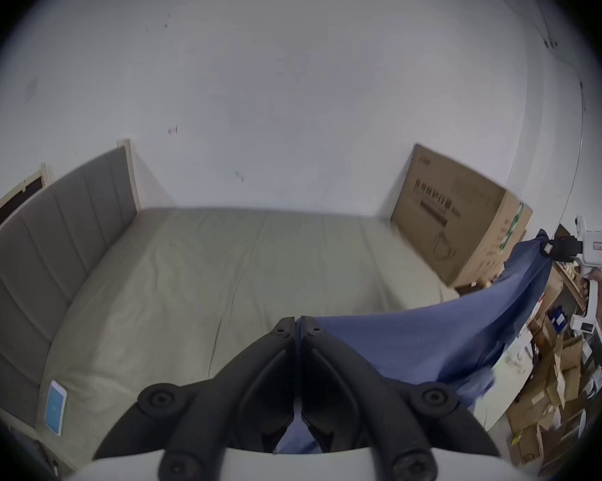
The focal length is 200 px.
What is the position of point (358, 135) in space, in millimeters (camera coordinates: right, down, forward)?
(285, -513, 854)

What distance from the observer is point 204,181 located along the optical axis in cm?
86.5

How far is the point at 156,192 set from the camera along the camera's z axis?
0.83 metres

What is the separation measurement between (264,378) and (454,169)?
1.01 meters

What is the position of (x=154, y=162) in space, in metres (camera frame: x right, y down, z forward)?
(-0.722, -0.388, 0.742)

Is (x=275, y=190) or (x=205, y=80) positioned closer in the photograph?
(x=205, y=80)

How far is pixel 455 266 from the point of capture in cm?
68.3

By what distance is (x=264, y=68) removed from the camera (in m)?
0.61

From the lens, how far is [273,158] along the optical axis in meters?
0.86

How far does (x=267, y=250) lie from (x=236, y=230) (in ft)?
0.62

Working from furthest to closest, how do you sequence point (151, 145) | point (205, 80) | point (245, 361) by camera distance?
point (151, 145) > point (205, 80) > point (245, 361)

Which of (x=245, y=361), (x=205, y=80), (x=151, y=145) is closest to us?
(x=245, y=361)

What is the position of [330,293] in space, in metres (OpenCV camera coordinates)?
(0.095, 0.168, 0.604)

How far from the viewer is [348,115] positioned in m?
0.79

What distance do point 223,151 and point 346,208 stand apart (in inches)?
28.24

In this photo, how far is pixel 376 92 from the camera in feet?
2.37

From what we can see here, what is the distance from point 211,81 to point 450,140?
1357mm

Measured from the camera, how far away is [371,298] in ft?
2.00

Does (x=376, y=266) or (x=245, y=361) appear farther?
(x=376, y=266)

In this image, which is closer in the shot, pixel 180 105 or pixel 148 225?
pixel 180 105

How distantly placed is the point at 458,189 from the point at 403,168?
389 mm

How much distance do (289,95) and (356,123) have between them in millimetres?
338

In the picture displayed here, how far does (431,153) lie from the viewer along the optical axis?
2.655 feet
